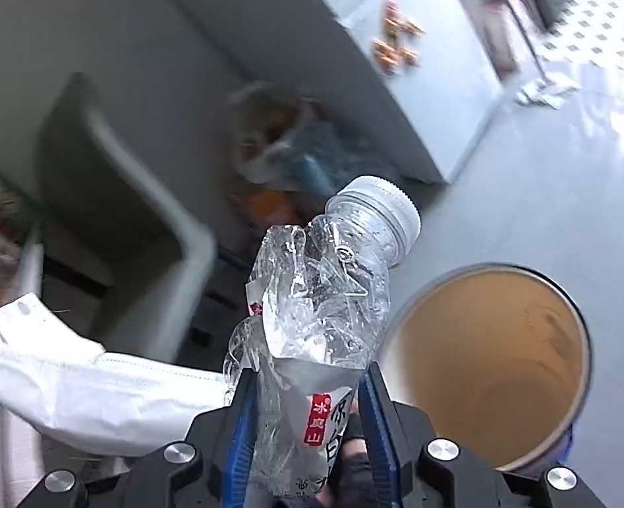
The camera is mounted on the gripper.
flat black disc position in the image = no flat black disc visible
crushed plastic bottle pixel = x=322, y=308
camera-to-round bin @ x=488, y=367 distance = 57 cm
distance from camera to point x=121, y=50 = 99 cm
